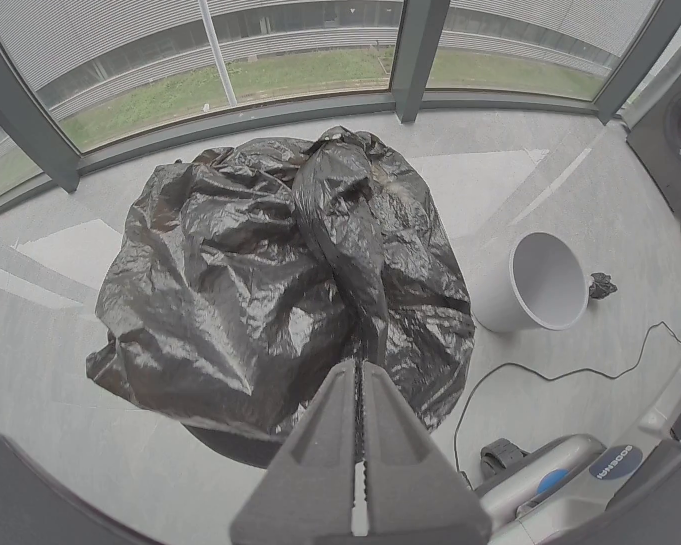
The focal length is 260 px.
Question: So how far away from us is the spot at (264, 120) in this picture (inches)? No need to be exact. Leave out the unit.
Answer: 32

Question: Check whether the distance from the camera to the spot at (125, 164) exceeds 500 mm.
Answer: yes

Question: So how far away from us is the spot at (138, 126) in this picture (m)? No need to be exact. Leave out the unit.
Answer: 0.72

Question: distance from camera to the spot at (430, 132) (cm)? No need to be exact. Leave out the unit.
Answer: 85

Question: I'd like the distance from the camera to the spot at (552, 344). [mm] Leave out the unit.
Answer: 626

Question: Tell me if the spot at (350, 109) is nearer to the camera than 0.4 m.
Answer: no

